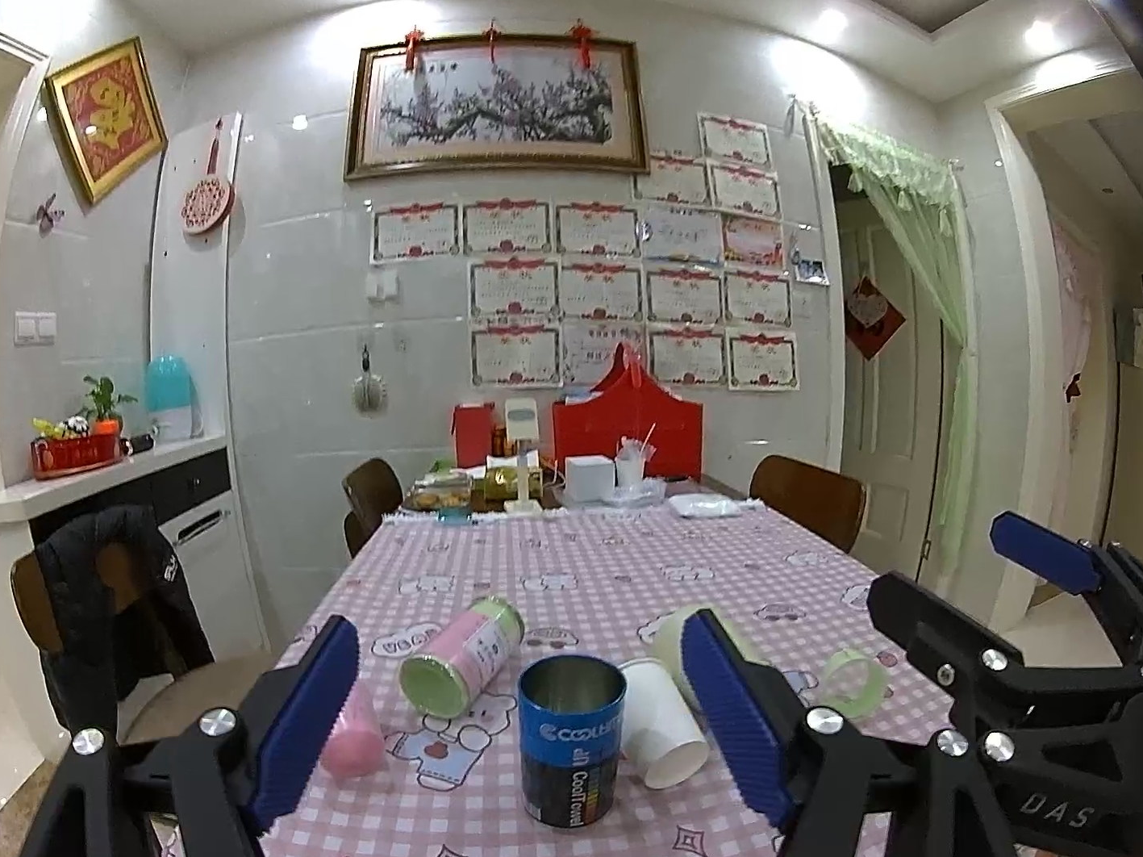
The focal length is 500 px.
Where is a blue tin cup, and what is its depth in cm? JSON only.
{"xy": [570, 742], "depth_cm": 25.3}
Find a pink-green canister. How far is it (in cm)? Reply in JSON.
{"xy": [461, 659], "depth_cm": 39.9}
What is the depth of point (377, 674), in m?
0.467
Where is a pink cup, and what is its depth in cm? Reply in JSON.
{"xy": [352, 736], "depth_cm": 31.2}
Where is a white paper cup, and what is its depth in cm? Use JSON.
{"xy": [664, 723], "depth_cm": 30.9}
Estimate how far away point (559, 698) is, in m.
0.307
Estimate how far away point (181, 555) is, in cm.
117.3
